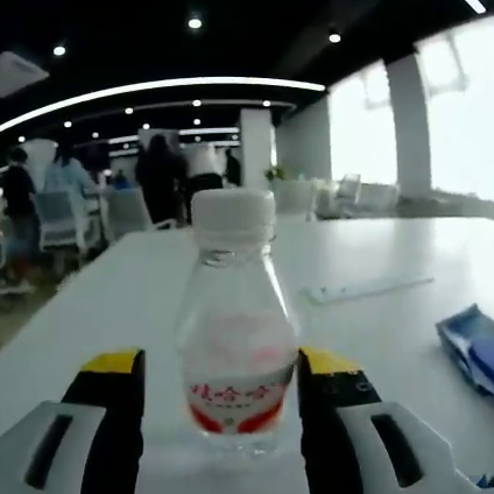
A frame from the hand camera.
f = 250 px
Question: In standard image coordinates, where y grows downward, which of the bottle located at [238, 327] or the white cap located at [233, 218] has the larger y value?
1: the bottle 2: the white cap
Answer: 1

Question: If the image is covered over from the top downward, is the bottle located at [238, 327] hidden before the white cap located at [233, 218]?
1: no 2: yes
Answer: 1

